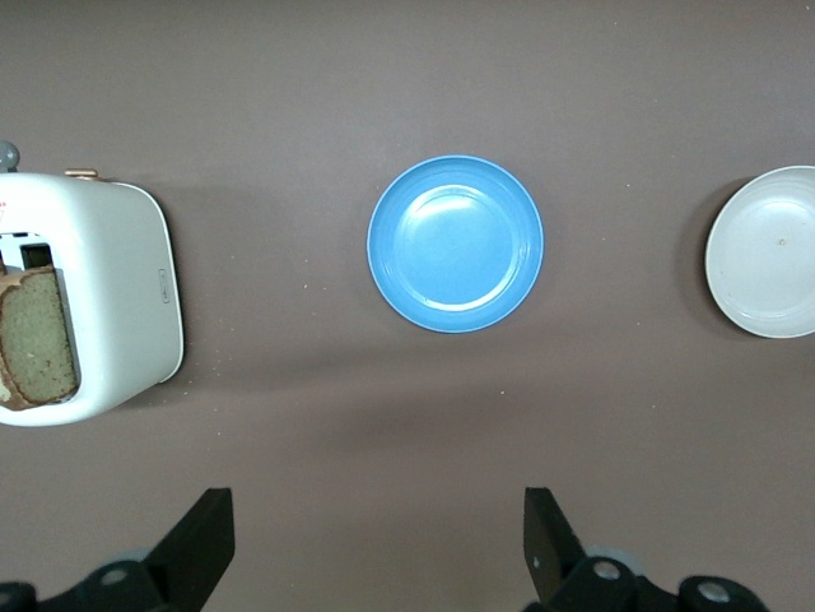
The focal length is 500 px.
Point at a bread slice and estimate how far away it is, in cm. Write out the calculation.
Position in the image: (38, 372)
Edges: (15, 273), (41, 404)
Size in the image = √((41 − 15)² + (404 − 273)²) = 134 px
Physical size ≈ 10.5 cm
Distance from the camera = focal length × physical size / size in the image = 500 × 10.5 / 134 = 39.2 cm
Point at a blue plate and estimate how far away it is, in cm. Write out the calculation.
Position in the image: (456, 228)
Edges: (455, 156), (455, 332)
Size in the image = 332 − 156 = 176 px
Physical size ≈ 19.8 cm
Distance from the camera = focal length × physical size / size in the image = 500 × 19.8 / 176 = 56.2 cm
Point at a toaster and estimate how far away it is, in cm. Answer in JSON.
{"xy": [99, 230], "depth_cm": 43.6}
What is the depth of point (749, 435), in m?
0.620
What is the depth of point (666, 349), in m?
0.601
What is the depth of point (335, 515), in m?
0.628
